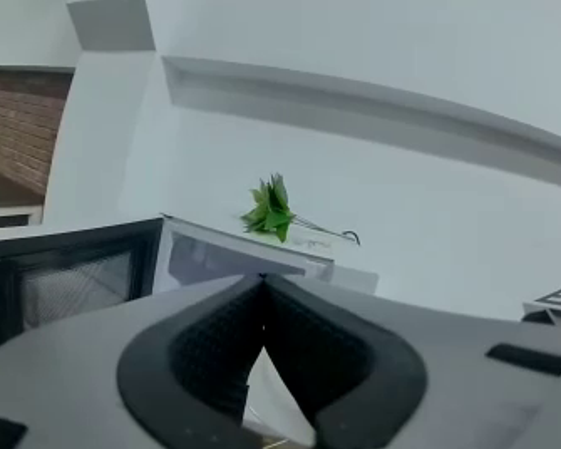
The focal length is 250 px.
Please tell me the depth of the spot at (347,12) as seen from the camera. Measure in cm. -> 60.5
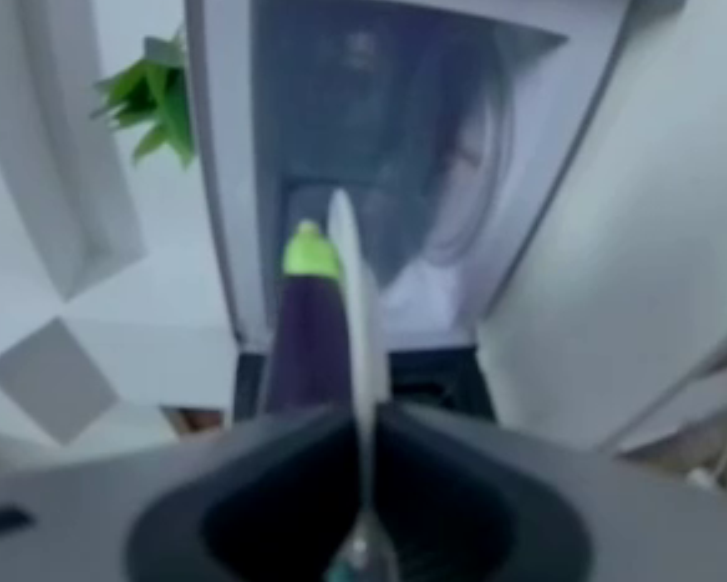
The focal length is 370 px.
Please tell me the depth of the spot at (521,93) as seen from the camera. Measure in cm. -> 21.7
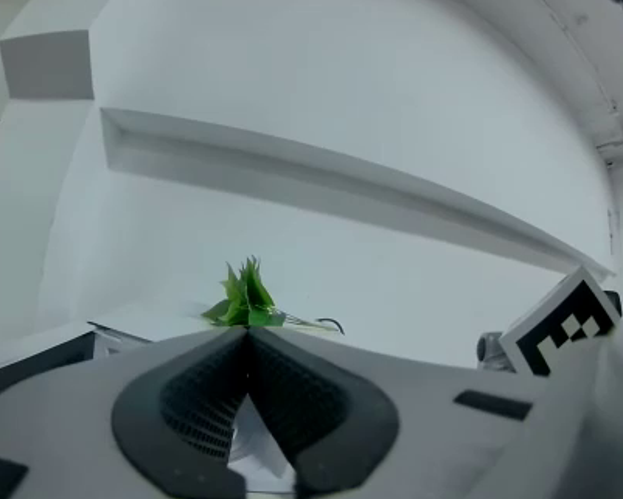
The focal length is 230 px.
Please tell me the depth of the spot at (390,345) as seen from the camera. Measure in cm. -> 86.7
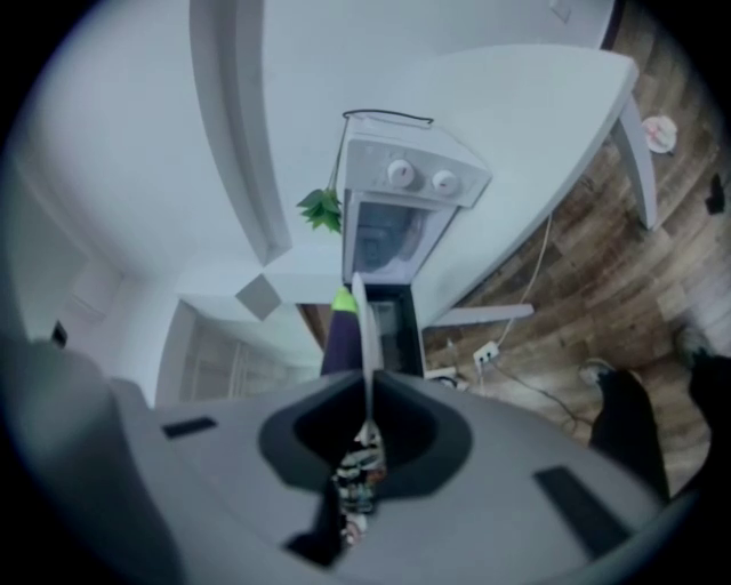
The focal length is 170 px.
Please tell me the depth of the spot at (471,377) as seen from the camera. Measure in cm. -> 112.9
